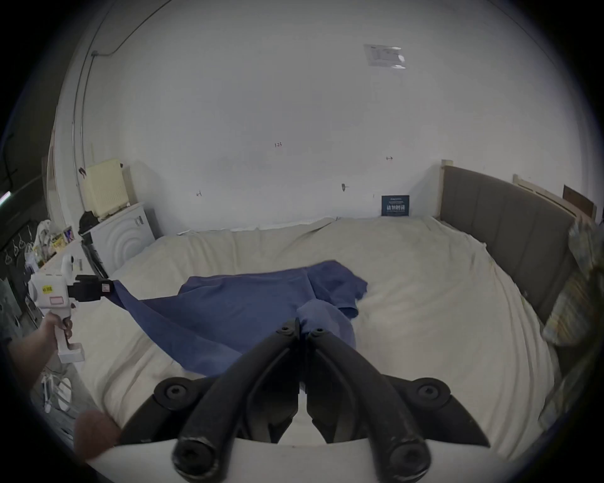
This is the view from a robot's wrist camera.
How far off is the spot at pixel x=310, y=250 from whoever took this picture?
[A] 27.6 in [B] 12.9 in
[A]
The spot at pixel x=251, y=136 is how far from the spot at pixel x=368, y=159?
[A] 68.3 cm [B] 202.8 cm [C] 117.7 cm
[A]
